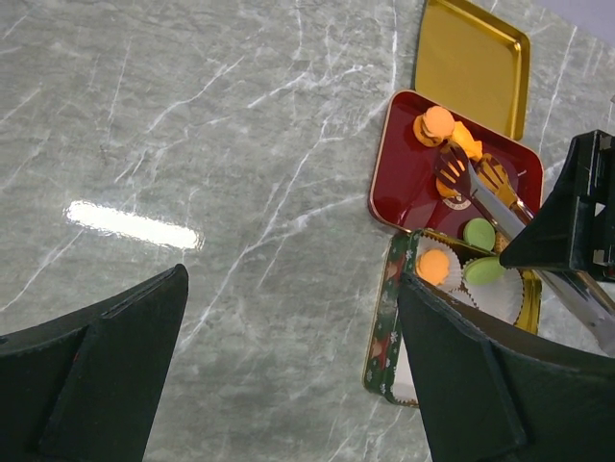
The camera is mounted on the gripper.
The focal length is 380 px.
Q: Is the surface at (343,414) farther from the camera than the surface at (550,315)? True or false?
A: False.
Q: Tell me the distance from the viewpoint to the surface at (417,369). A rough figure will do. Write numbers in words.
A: Five inches.
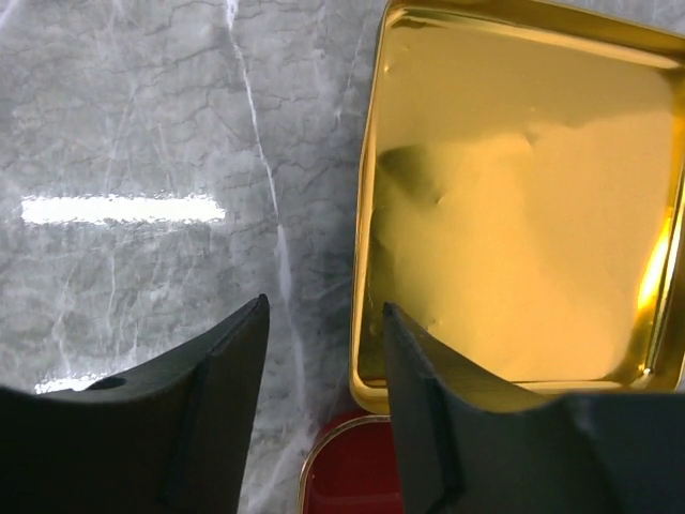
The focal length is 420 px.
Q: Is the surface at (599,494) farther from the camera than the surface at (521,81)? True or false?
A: False.
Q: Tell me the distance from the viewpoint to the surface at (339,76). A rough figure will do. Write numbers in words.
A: Seven inches.
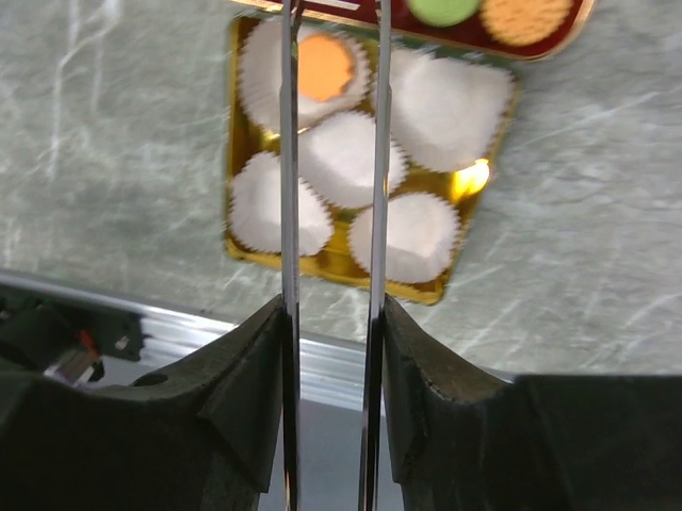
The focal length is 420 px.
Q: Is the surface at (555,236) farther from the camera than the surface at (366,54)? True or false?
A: True.
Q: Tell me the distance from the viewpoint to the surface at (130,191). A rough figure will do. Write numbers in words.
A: Fourteen inches.
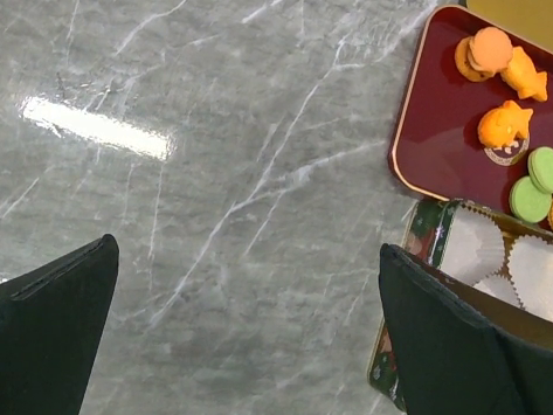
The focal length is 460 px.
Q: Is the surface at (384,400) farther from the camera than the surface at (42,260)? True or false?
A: True.
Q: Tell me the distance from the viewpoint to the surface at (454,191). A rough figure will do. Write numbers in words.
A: Sixteen inches.
